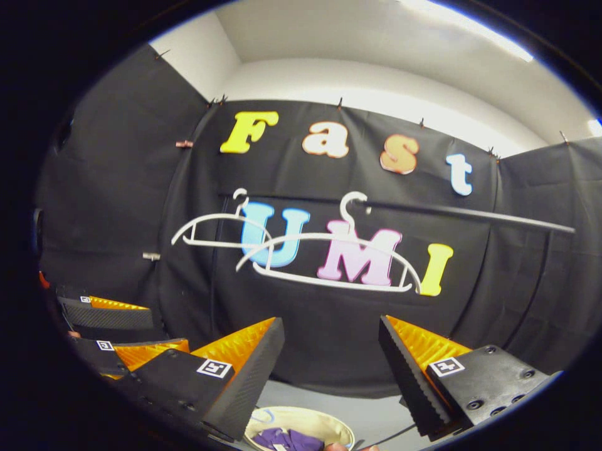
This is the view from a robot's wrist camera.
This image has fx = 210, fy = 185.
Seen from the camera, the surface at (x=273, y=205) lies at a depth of 0.905 meters.
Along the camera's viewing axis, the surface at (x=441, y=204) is 0.843 meters out.
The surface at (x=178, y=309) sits 0.925 meters from the camera.
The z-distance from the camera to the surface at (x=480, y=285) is 0.764 meters.
